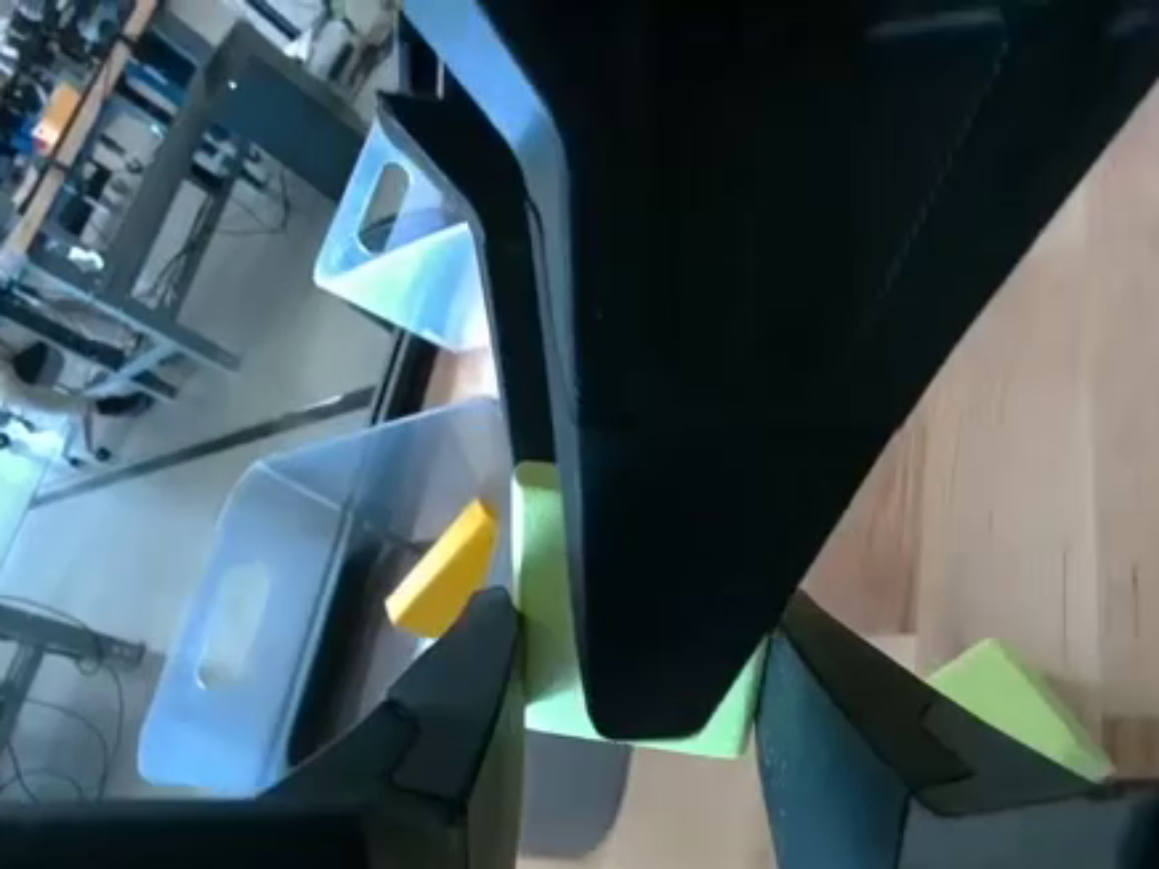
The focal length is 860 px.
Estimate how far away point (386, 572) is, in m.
0.430
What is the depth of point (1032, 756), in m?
0.067
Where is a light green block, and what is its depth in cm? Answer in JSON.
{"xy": [987, 681], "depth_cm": 19.0}
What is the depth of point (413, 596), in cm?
34.8
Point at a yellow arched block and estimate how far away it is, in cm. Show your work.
Position in the image: (431, 596)
Opposite edges: (405, 628), (496, 521)
Span in the image = √((496 − 405)² + (628 − 521)²) = 140 px
Actual span ≈ 5.9 cm
Depth = focal length × actual span ÷ span in the image = 860 × 5.9 ÷ 140 = 36.2 cm
